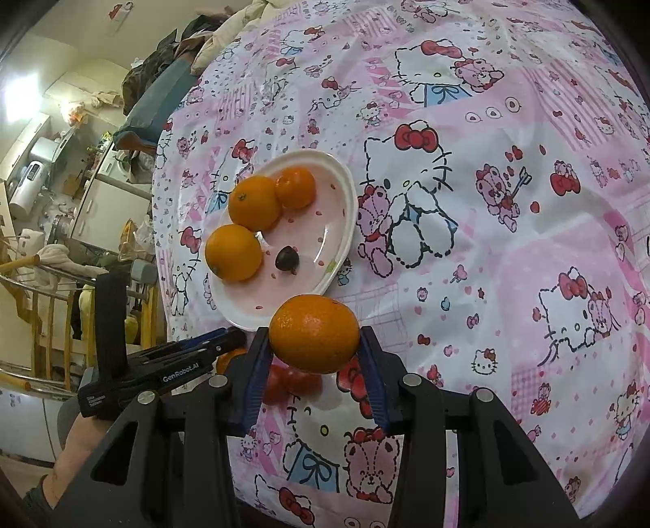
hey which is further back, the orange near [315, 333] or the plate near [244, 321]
The plate
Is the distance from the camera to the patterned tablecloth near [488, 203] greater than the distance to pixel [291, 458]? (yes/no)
No
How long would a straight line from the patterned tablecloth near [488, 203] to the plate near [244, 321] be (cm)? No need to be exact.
Roughly 23 cm
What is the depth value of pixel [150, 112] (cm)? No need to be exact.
Roughly 41 cm
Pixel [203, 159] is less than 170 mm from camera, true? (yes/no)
No
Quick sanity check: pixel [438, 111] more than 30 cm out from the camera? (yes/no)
No
